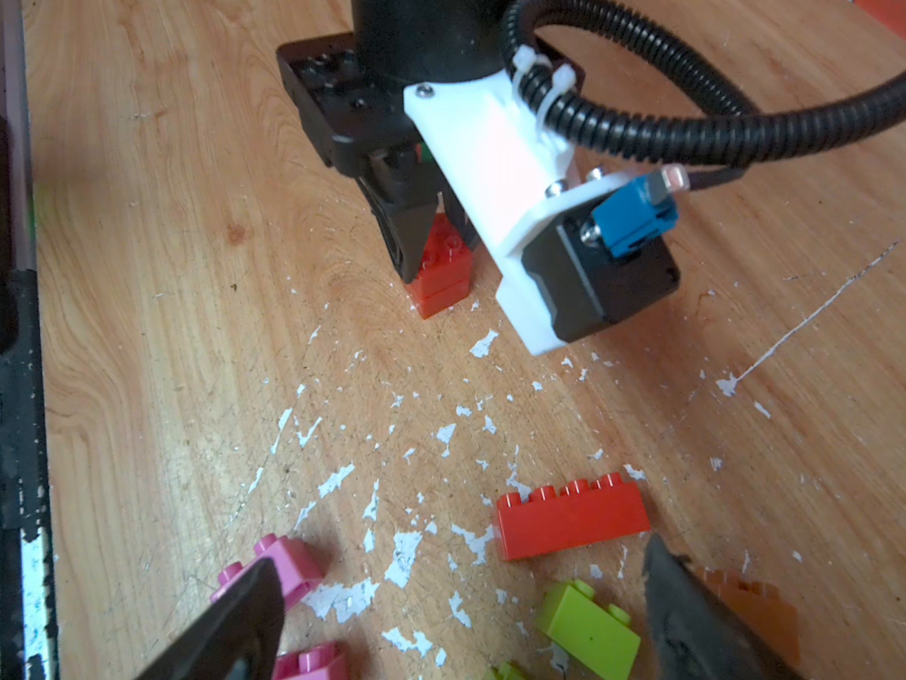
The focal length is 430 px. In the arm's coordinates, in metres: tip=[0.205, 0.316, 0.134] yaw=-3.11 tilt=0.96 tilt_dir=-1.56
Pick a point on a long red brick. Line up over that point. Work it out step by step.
Long red brick: pixel (571, 521)
Where the gripper would land: (456, 582)
Offset right in the image ~ 0.049 m
Offset up in the image ~ 0.022 m
Image right, in the arm's axes = (cos(yaw), sin(yaw)) = (cos(-3.11), sin(-3.11)) = (-1.000, -0.032)
Image up, in the arm's axes = (-sin(yaw), cos(yaw)) = (0.032, -1.000)
Move = offset right * image right + offset up * image up = 0.049 * (-1.000, -0.032) + 0.022 * (0.032, -1.000) = (-0.048, -0.024) m
Goal = tip + move = (0.205, 0.316) + (-0.048, -0.024) = (0.157, 0.292) m
Distance to move = sqrt((-0.048)**2 + (-0.024)**2) = 0.054 m
Already lined up (within 0.02 m)? 0.054 >= 0.02, so no
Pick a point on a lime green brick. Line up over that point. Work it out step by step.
Lime green brick: pixel (590, 627)
Where the gripper would land: (456, 582)
Offset right in the image ~ 0.053 m
Offset up in the image ~ -0.014 m
Image right, in the arm's axes = (cos(yaw), sin(yaw)) = (cos(-3.11), sin(-3.11)) = (-1.000, -0.032)
Image up, in the arm's axes = (-sin(yaw), cos(yaw)) = (0.032, -1.000)
Move = offset right * image right + offset up * image up = 0.053 * (-1.000, -0.032) + (-0.014) * (0.032, -1.000) = (-0.053, 0.012) m
Goal = tip + move = (0.205, 0.316) + (-0.053, 0.012) = (0.152, 0.328) m
Distance to move = sqrt((-0.053)**2 + 0.012**2) = 0.054 m
Already lined up (within 0.02 m)? 0.054 >= 0.02, so no
